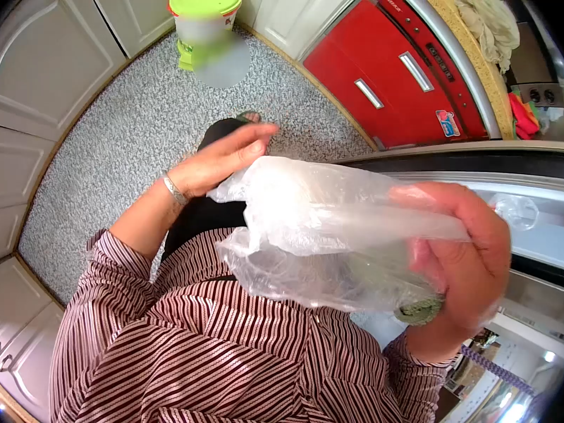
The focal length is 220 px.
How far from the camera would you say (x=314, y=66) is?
77.4 cm

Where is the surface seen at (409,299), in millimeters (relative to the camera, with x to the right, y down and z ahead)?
(94, 63, 129)

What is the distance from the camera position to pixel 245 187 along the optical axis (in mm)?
266

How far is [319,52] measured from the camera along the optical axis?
2.237ft

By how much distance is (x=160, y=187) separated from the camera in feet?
0.83

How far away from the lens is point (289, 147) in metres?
0.92

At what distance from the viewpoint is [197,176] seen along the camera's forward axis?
0.846ft

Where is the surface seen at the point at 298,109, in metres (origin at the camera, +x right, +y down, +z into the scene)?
(0.079, -0.464, 0.910)

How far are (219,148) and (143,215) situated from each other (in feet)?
0.45

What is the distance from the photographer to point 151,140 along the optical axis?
2.431ft

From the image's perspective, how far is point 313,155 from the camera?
3.120 feet

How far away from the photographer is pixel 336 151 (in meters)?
0.99

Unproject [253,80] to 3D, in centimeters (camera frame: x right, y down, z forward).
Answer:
(-12.0, -58.1, 83.2)
